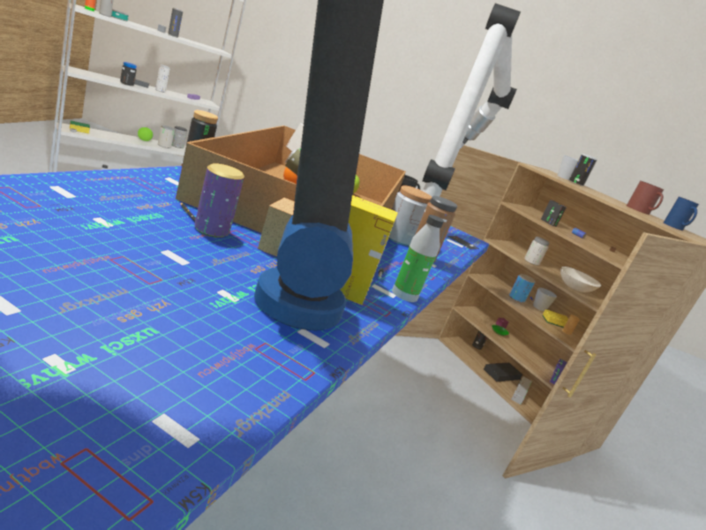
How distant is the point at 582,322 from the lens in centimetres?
219.1

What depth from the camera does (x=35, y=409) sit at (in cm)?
46.4

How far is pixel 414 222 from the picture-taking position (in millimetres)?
1240

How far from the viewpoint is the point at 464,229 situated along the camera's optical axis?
7.416 ft

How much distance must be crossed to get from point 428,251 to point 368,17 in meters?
0.430

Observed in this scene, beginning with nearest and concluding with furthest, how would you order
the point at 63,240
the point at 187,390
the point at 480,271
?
the point at 187,390
the point at 63,240
the point at 480,271

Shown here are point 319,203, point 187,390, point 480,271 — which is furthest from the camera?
point 480,271

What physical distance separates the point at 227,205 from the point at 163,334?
1.140 ft

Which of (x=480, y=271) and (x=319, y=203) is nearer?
(x=319, y=203)

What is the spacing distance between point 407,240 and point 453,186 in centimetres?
95.3

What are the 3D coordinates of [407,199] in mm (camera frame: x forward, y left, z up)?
(1227, -131, 159)

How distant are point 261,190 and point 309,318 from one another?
368mm

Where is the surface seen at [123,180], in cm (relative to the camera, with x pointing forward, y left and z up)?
(104.5, 47.2, 17.3)

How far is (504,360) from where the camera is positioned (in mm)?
2499

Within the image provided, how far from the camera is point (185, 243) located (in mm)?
876

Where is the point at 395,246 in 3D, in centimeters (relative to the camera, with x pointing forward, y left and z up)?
(123.9, -10.4, 4.4)

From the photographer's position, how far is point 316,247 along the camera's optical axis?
2.309 ft

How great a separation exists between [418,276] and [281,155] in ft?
2.674

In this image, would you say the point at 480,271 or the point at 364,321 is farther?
the point at 480,271

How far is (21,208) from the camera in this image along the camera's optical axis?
79.9cm

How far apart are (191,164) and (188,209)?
0.305 ft

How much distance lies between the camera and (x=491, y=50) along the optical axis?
1333mm
